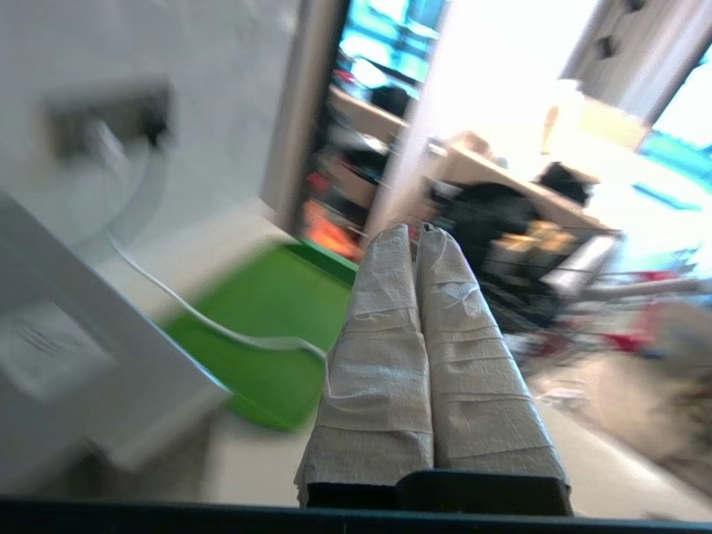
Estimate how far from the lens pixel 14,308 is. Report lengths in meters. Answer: 0.417 meters.
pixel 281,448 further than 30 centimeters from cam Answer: Yes.
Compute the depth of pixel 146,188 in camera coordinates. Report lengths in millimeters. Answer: The camera is 713 millimeters from pixel 146,188.
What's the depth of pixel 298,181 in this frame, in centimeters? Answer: Looks like 111.5 centimeters.
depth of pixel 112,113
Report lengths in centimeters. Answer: Approximately 59.5 centimeters.
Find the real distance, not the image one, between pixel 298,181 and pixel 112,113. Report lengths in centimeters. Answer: Looks like 54.6 centimeters.
